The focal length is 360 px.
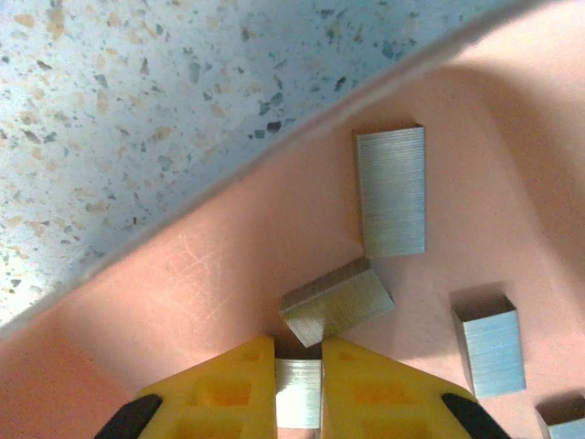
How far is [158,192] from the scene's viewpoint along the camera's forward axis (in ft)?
0.26

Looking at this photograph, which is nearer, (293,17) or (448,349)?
(293,17)

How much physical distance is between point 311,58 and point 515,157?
4.5 centimetres

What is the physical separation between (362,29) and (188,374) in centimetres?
7.3

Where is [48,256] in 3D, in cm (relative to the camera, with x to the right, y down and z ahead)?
(-6.0, 0.8, 8.7)

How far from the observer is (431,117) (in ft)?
0.22

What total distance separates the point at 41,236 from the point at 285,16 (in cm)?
7.4

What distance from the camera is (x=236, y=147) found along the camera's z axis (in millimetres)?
73

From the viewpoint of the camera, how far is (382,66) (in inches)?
2.58

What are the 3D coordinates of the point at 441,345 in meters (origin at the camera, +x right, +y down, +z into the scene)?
(0.038, 0.031, 0.091)

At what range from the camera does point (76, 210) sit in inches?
3.21

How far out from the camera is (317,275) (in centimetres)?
8.5

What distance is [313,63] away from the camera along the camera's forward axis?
0.07 metres

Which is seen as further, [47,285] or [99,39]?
[47,285]

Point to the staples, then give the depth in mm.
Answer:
(391, 187), 70 mm

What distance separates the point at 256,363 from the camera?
0.248ft

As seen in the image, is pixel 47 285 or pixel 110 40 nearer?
pixel 110 40

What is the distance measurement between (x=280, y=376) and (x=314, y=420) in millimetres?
17
